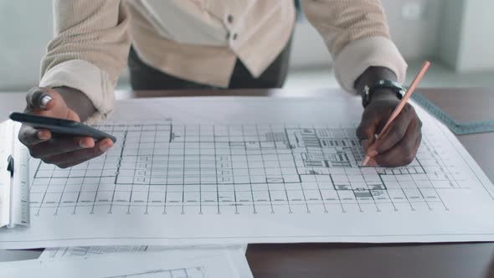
Q1. Tell me the distance from the viewpoint to the orange pencil. Report lengths in inches. Write numbers in words.
A1. forty-three inches

Q2. Tell me how far into the scene the black smartphone at x=60, y=126 sits, measured from the camera. Report lengths in inches. Write numbers in words.
A2. thirty-seven inches

Q3. Say the depth of the wristwatch. Report lengths in inches. Write numbers in words.
A3. forty-seven inches

Q4. Depth to the surface at x=383, y=106, please. Report lengths in inches. Write numbers in words.
A4. forty-five inches

Q5. Looking at this photo, is the surface at x=86, y=73 or the surface at x=246, y=81 farther from where the picture was taken?
A5. the surface at x=246, y=81

Q6. What's the camera depth reading for the surface at x=141, y=193 in inches? Write numbers in words.
A6. forty inches

Q7. The orange pencil at x=401, y=103 to the surface at x=246, y=81, how far in inches? Write numbers in words.
A7. nineteen inches

